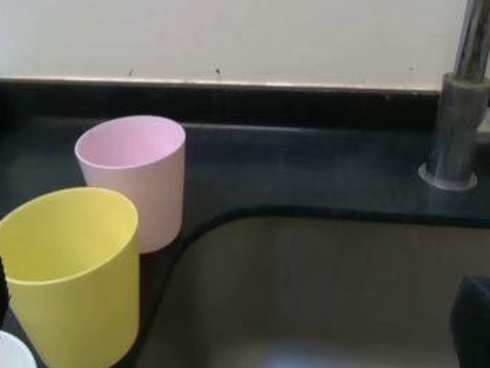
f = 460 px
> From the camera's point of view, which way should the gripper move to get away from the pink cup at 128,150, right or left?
right
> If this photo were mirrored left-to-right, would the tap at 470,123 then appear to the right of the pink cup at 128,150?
no
